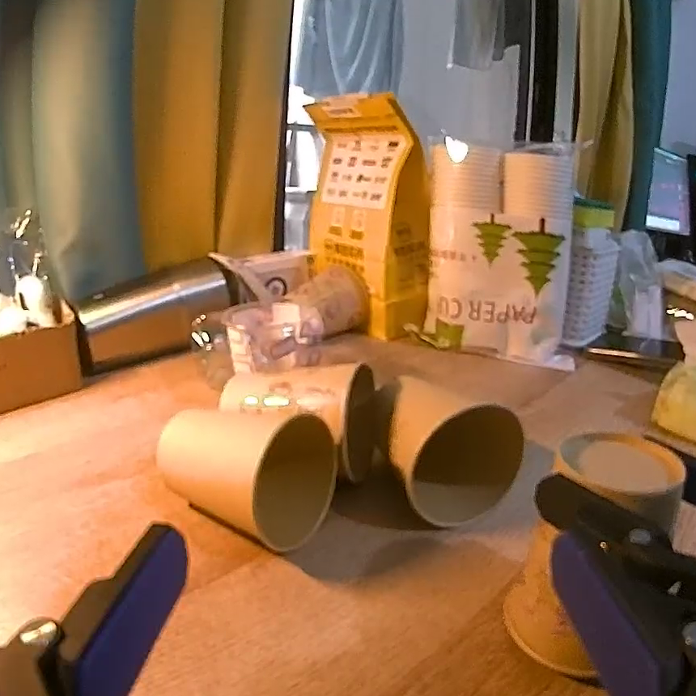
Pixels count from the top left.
Give the true size of the paper cup at pixel (244,457) along its longest axis. Report lengths in inches.
~4 in.
For the yellow carton and the paper cup at pixel (244,457), which is farther from the camera?
The yellow carton.
